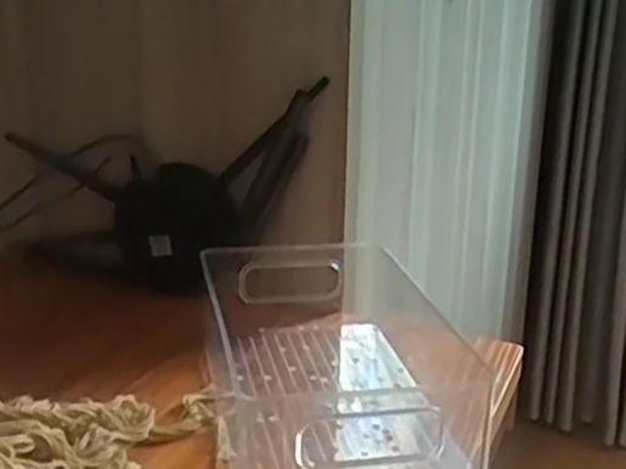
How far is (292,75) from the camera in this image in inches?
28.96

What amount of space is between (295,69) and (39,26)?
24.9cm

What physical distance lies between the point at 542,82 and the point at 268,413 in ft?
4.423

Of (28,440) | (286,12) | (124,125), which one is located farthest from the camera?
(124,125)

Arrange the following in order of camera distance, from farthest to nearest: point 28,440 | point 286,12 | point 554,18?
point 554,18
point 286,12
point 28,440

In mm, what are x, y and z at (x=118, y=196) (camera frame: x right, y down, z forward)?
(-175, -34, 806)

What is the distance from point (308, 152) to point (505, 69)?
2.279 ft

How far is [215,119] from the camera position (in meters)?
0.767

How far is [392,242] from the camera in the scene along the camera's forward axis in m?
0.980

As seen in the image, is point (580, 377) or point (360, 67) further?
point (580, 377)

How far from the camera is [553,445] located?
6.343ft

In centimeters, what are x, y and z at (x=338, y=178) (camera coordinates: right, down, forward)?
(2.2, -4.8, 74.9)

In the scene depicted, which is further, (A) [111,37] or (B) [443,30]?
(B) [443,30]

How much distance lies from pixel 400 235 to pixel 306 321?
244 millimetres

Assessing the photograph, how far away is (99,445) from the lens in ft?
1.712

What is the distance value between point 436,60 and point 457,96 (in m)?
0.133

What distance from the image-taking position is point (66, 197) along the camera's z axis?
84.2 centimetres

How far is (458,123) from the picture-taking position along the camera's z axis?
45.10 inches

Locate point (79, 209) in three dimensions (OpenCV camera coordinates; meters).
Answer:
(-0.218, -0.023, 0.838)

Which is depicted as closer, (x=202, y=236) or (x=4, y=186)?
(x=202, y=236)

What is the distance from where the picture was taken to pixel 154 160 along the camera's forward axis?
79.4cm

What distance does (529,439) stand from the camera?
1.962 meters

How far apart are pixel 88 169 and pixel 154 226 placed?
9.0 centimetres
